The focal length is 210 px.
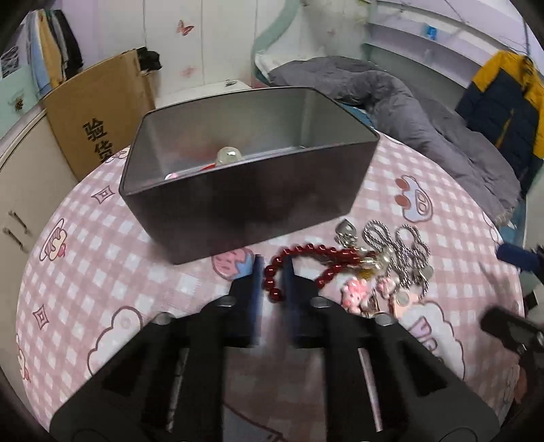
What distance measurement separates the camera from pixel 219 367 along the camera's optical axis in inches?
1.85

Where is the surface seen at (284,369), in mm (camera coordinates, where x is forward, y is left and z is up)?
(88, -5, -85)

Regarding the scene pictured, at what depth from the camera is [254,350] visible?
95 millimetres

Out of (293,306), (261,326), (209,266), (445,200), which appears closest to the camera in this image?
(293,306)

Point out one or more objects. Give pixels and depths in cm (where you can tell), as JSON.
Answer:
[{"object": "brown cardboard box", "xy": [99, 112]}, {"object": "dark red round-bead bracelet", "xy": [299, 265]}, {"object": "dark grey rectangular metal tin", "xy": [248, 201], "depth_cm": 10.4}, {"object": "silver twisted-rope chain", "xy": [398, 245]}]

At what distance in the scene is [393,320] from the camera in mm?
62

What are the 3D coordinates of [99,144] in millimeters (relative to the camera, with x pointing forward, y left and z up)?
(656, 773, 289)

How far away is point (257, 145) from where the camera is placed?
18.9cm

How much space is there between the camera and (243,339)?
6.5cm

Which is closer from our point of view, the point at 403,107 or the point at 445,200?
the point at 445,200

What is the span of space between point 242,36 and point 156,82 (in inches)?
27.69

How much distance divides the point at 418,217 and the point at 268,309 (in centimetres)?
15.1

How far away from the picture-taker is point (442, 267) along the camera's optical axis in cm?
12.5

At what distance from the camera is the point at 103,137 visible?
0.65 m

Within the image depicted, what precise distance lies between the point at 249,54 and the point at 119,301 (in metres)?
1.70

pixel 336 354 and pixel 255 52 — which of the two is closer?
pixel 336 354

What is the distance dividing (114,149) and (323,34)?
5.854ft

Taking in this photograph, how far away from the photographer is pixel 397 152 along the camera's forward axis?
0.733 ft
